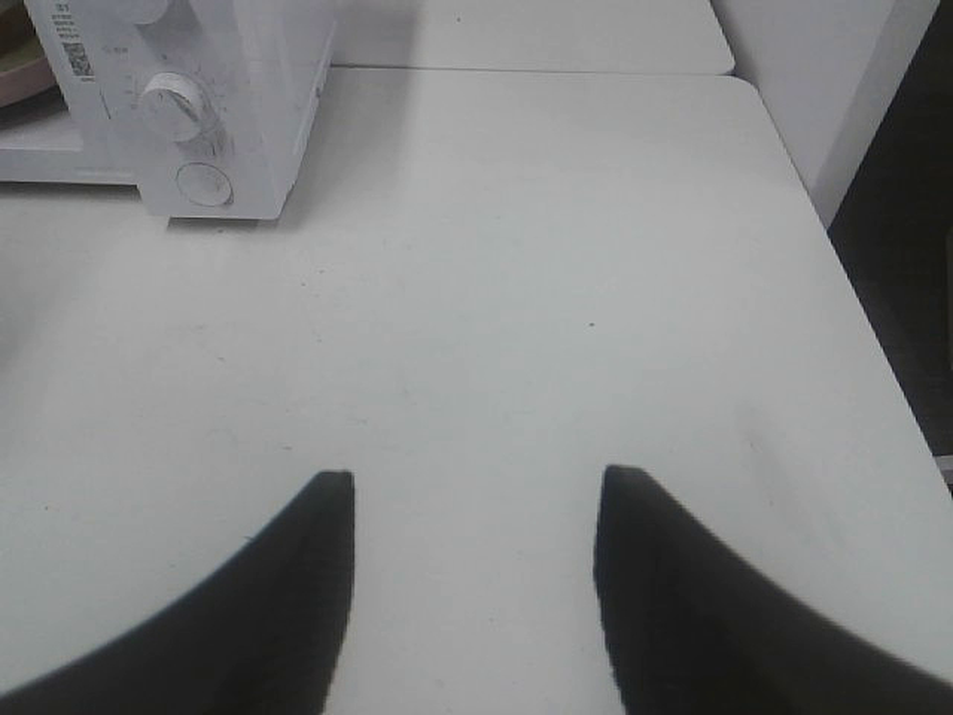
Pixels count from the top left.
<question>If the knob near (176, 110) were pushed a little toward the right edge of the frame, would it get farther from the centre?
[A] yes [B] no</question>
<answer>[B] no</answer>
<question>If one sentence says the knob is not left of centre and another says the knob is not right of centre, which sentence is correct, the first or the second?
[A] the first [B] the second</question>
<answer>[B] the second</answer>
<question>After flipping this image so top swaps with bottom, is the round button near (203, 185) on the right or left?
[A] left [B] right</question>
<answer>[A] left</answer>
